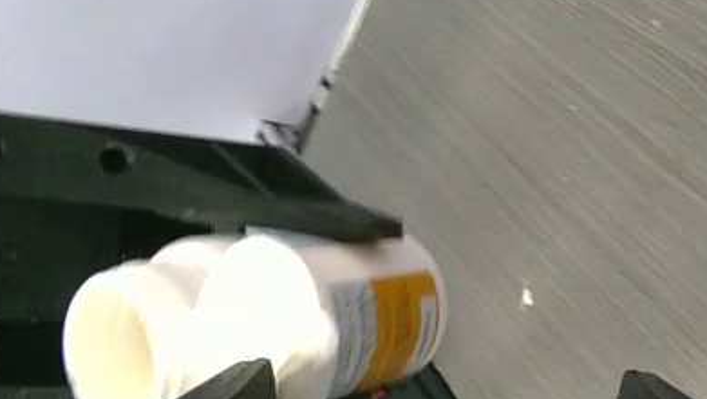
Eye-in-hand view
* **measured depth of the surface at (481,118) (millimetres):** 571
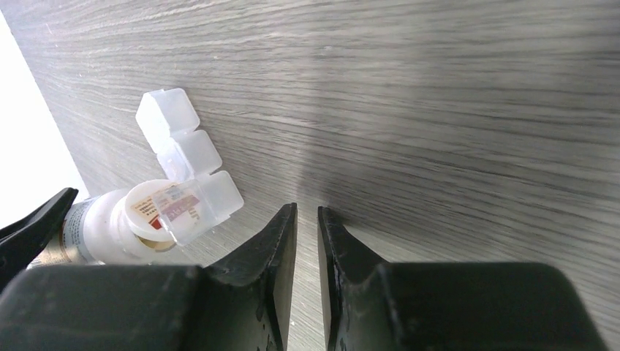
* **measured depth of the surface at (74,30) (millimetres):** 291
